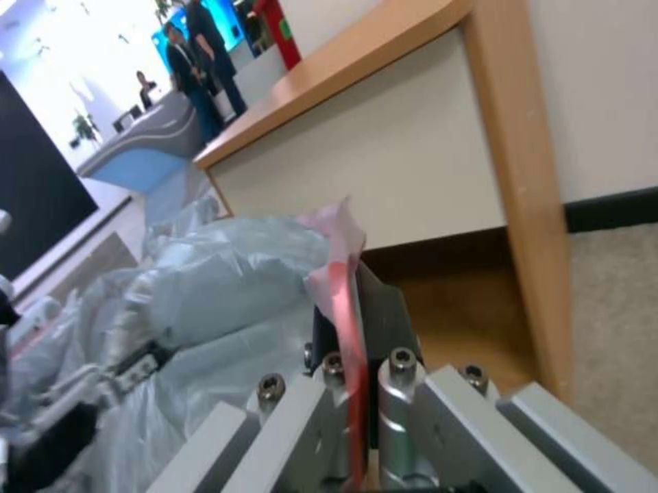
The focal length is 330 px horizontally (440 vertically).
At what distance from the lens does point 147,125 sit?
5474mm

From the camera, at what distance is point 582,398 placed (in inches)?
18.73

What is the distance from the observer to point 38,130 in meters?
5.26

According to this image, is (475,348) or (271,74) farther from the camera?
(271,74)

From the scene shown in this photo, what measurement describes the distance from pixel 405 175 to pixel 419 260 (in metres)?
0.38

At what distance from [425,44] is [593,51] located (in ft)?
1.42

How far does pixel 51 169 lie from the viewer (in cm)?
534.9

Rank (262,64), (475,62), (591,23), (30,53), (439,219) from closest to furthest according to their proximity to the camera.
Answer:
(475,62), (439,219), (591,23), (262,64), (30,53)

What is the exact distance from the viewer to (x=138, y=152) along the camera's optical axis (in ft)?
18.54

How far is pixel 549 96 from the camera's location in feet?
1.89

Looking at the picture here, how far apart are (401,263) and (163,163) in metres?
5.95

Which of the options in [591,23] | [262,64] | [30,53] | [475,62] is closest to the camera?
[475,62]

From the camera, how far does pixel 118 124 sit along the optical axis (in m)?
5.74

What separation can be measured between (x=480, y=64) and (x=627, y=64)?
0.43 meters

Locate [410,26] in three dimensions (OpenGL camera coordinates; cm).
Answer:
(6.3, 12.9, -25.8)

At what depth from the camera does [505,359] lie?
48.4cm

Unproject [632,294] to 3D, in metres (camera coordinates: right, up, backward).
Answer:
(0.492, -0.058, -0.538)

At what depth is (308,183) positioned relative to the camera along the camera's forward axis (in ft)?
1.40

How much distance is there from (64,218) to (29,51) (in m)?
1.88

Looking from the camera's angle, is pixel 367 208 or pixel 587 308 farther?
pixel 587 308

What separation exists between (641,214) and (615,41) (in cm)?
26.3

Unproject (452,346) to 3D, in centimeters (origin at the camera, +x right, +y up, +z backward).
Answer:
(20.1, -12.1, -54.3)
